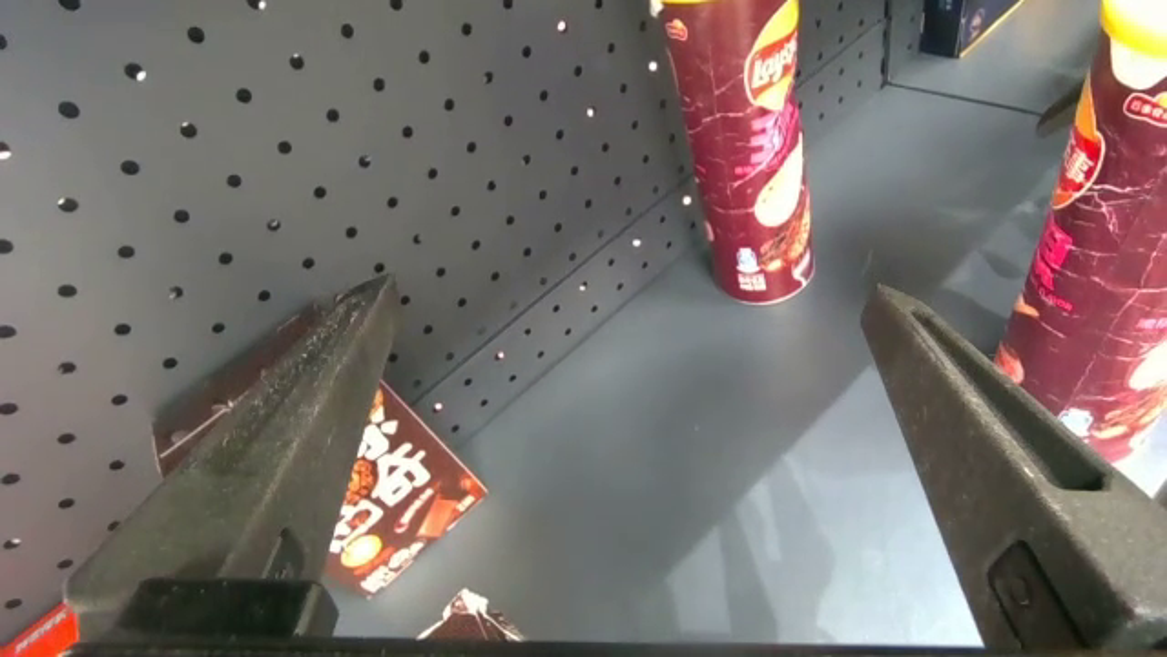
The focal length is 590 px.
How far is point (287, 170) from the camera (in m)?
0.27
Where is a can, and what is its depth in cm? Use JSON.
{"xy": [732, 35], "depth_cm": 27.8}
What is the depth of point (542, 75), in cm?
32.0
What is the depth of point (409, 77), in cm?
27.9
